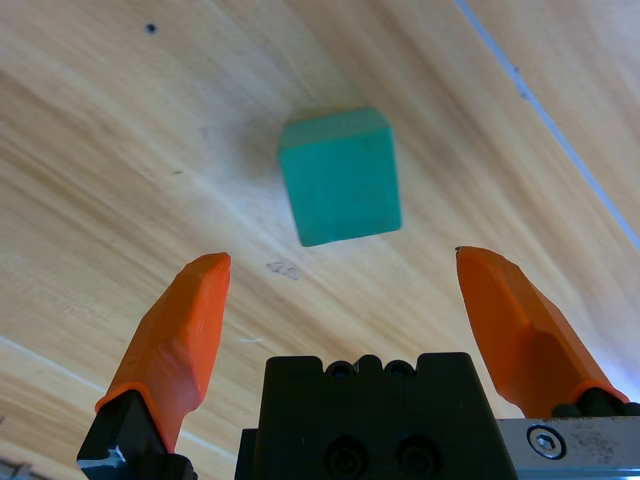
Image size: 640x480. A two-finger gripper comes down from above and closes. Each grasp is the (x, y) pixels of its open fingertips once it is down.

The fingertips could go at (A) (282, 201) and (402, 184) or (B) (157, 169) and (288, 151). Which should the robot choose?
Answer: A

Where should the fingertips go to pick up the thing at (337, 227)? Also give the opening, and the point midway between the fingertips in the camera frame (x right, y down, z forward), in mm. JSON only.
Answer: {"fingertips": [[266, 180], [411, 152]], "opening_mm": 64, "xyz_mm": [8, -33, 170]}

